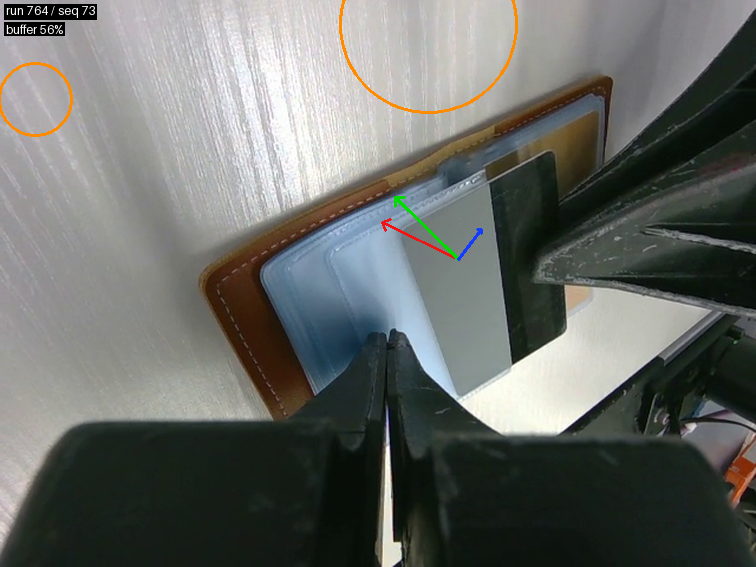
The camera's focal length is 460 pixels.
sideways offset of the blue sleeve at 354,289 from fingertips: left by 9 mm
